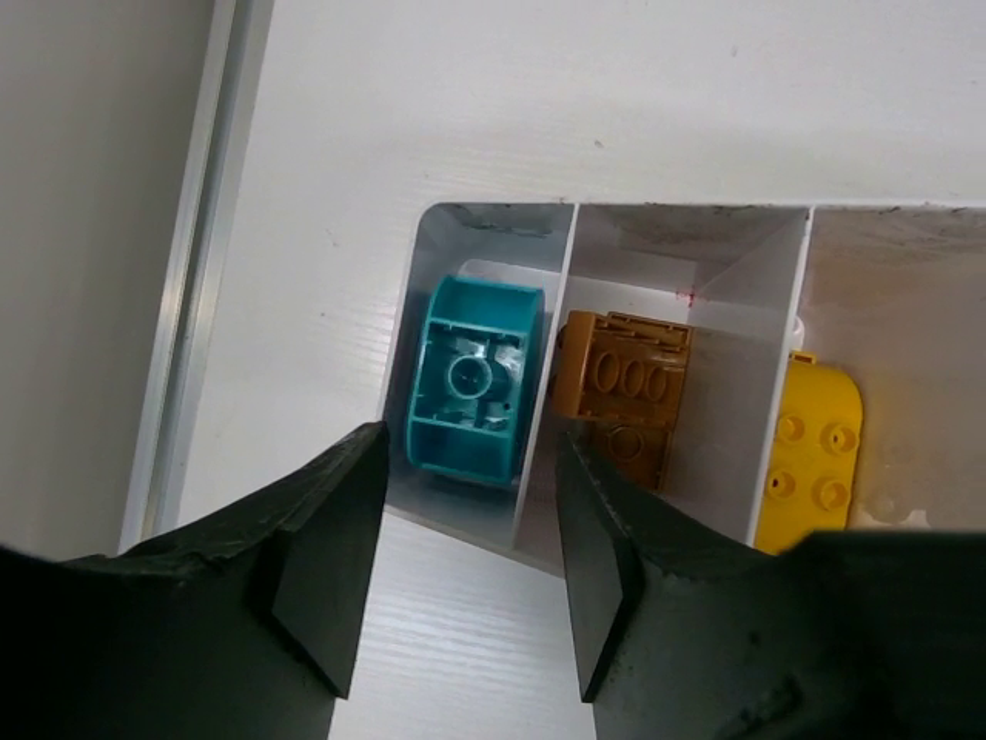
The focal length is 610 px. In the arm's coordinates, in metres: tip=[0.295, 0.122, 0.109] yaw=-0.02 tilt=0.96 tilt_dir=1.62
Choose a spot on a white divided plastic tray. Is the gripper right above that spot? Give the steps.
White divided plastic tray: at (885, 284)
Spot straight below the gripper: (482, 440)
Gap right in the picture ≈ 0.112 m
Gap up in the picture ≈ 0.043 m
Picture right, in the arm's axes = (cos(yaw), sin(yaw)) = (cos(-0.02), sin(-0.02)) = (1.000, -0.020)
Picture up, in the arm's axes = (-sin(yaw), cos(yaw)) = (0.020, 1.000)
Move = gap right × picture right + gap up × picture up = 0.112 × (1.000, -0.020) + 0.043 × (0.020, 1.000) = (0.113, 0.041) m
New position = tip + move = (0.295, 0.122) + (0.113, 0.041) = (0.408, 0.163) m
Length of the move = √(0.113² + 0.041²) = 0.120 m
Lined up (within 0.02 m)? 0.120 ≥ 0.02, so no
